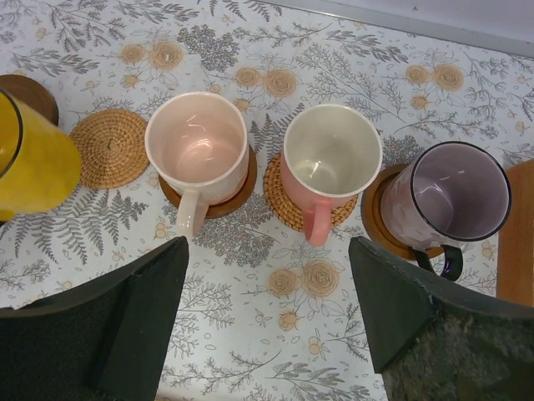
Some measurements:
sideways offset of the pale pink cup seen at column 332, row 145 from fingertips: right 0.06 m
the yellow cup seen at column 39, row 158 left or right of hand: left
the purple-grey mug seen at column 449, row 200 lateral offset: right 0.19 m
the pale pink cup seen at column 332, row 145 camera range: 0.33 m
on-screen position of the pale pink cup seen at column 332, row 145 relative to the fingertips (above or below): above
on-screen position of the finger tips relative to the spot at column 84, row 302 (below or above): above
